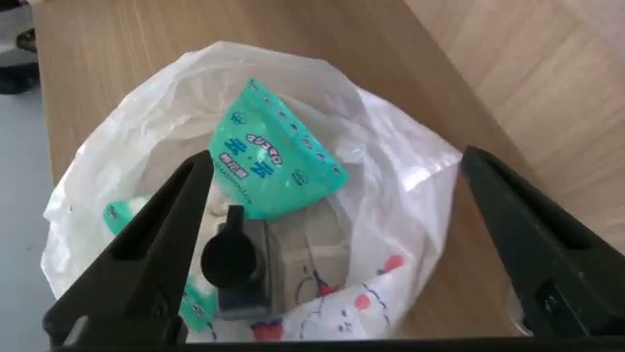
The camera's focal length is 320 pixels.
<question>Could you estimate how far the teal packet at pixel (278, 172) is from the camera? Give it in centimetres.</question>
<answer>Approximately 29.6 cm.</answer>
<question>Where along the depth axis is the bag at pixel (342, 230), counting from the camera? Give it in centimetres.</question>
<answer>Its depth is about 30.2 cm.</answer>
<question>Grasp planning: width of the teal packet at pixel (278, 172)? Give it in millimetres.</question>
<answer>About 114 mm across.</answer>
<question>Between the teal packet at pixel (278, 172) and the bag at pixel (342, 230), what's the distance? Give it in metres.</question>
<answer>Looks like 0.081 m.</answer>
